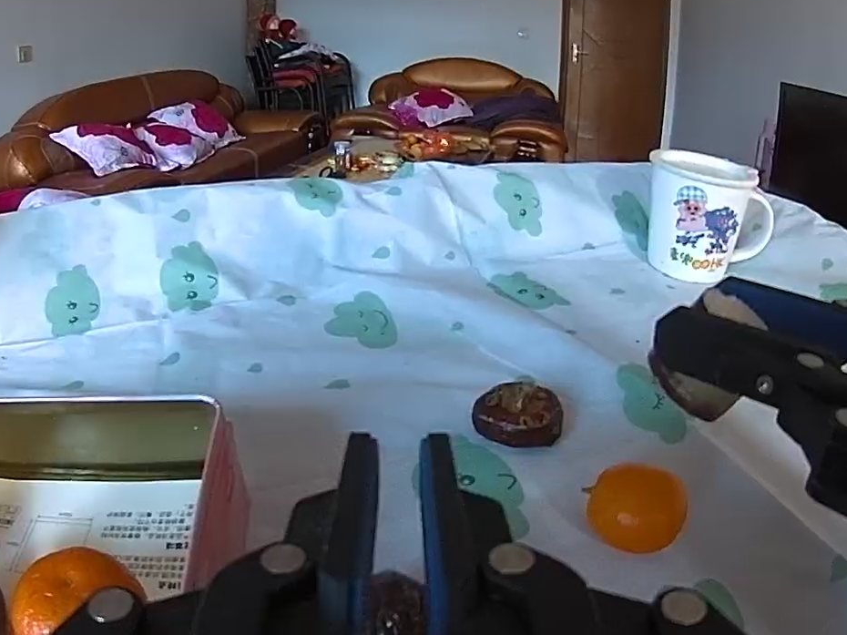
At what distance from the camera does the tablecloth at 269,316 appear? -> 36.4 cm.
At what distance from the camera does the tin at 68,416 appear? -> 20.2 cm.
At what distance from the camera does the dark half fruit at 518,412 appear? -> 24.5 cm.
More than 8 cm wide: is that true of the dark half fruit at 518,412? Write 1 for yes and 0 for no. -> 0
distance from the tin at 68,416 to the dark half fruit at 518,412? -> 19.7 cm.
